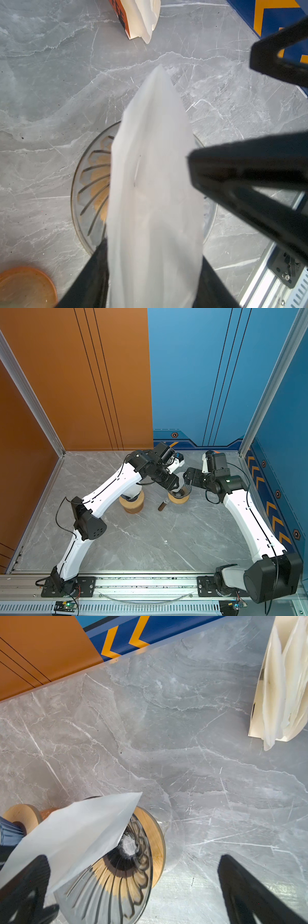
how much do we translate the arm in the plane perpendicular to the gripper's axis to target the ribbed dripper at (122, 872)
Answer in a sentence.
The offset is 0.015 m to the left and 0.107 m down.
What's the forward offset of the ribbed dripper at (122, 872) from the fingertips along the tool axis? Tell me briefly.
Roughly 0.066 m ahead of the tips.
